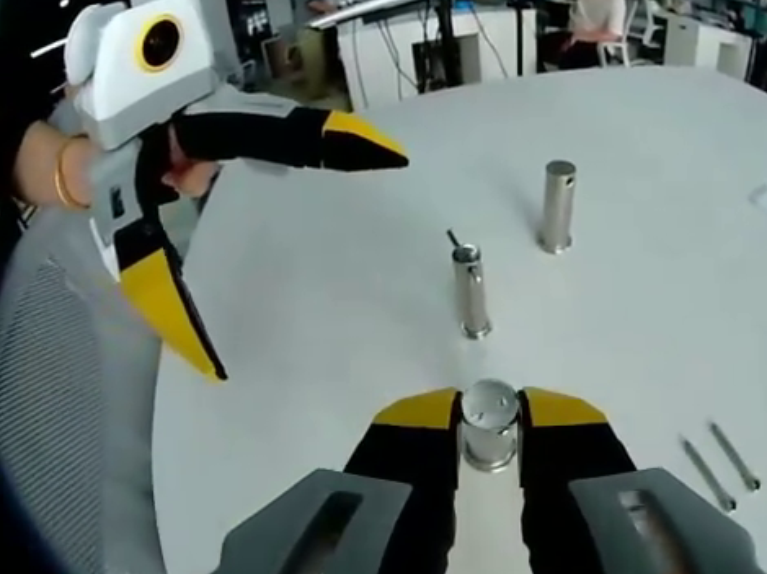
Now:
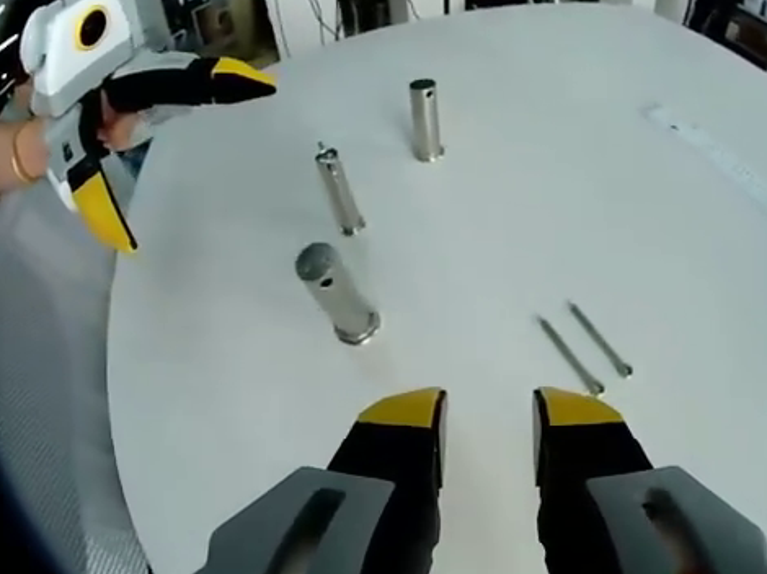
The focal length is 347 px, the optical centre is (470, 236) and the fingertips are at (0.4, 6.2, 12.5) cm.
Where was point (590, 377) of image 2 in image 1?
[724, 493]
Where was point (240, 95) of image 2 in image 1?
[360, 162]
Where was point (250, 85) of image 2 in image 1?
[372, 151]
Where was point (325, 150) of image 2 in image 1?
[466, 250]
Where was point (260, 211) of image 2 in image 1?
[359, 291]
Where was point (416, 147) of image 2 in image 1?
[542, 236]
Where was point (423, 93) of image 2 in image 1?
[562, 180]
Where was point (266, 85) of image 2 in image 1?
[396, 155]
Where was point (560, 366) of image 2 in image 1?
[698, 483]
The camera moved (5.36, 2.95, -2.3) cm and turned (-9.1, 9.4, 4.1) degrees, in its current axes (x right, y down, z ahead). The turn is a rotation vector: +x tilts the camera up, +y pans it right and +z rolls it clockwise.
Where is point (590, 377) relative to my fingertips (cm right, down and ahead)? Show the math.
Match in image 1: (724, 493)
Lens distortion: too large to triangulate
Depth by eye ≈ 16.3 cm
Right of the camera ≈ 6.3 cm
Down from the camera ≈ 7.4 cm
From the fingertips = (right, down, depth) - fingertips = (6.3, 7.4, 16.3) - (0.4, 6.2, 12.5) = (5.9, 1.2, 3.8) cm
Is that point where the fingertips would close? no
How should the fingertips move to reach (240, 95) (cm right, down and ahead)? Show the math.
Match in image 1: (360, 162)
Lens distortion: too large to triangulate
Depth by eye ≈ 17.1 cm
Right of the camera ≈ -14.6 cm
Down from the camera ≈ -9.0 cm
From the fingertips = (right, down, depth) - fingertips = (-14.6, -9.0, 17.1) - (0.4, 6.2, 12.5) = (-15.0, -15.2, 4.6) cm
Is that point where the fingertips would close? no
